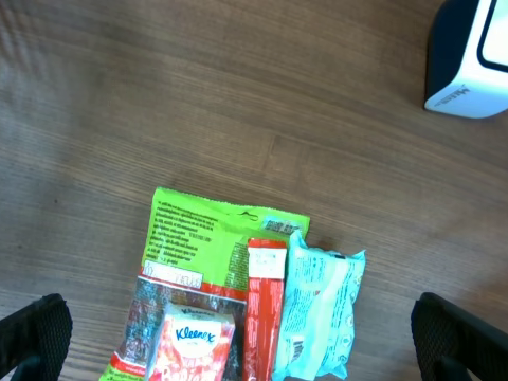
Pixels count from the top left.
If the green packet at (201,228) were moved to the other side of the pale teal plastic packet at (316,339), which way would it travel in the picture, right or left?
Answer: right
Would shifting the pale teal plastic packet at (316,339) to the left, in the camera's view, reduce its clearance from the green packet at (201,228)?
Answer: yes
Using screen coordinates where y increases downward, is the dy needed to move a cursor from the green packet at (201,228) to the pale teal plastic packet at (316,339) positive or negative?
Answer: positive
